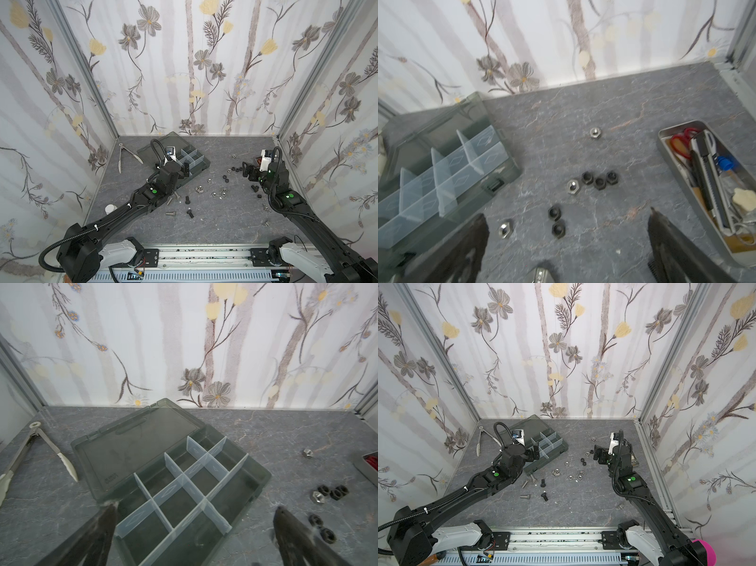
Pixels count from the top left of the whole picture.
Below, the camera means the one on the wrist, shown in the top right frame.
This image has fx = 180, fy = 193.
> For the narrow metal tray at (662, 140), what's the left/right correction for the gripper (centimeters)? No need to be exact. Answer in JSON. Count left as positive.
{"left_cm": -18}
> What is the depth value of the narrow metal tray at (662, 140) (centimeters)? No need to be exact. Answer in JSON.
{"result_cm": 32}
